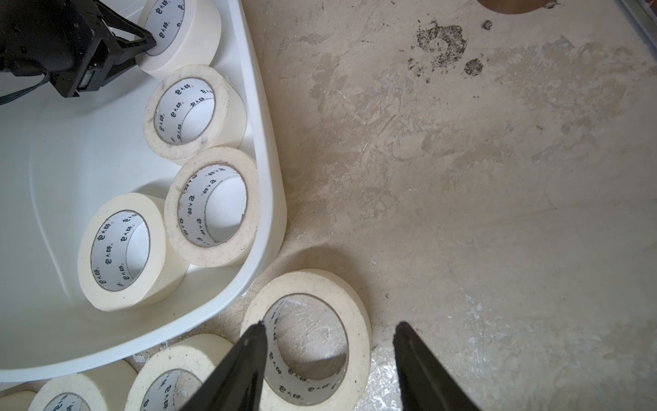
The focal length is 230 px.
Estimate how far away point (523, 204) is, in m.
0.21
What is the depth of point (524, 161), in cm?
21.7
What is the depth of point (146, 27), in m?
0.30
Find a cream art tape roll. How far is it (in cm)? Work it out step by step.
Position in the image: (195, 96)
Edges: (143, 129), (240, 97)
Apparent size = sqrt((240 - 143)^2 + (129 - 97)^2) = 102 px
Physical size: about 12.0 cm
Depth = focal length * physical size / apparent size = 230 * 12.0 / 102 = 27.1 cm
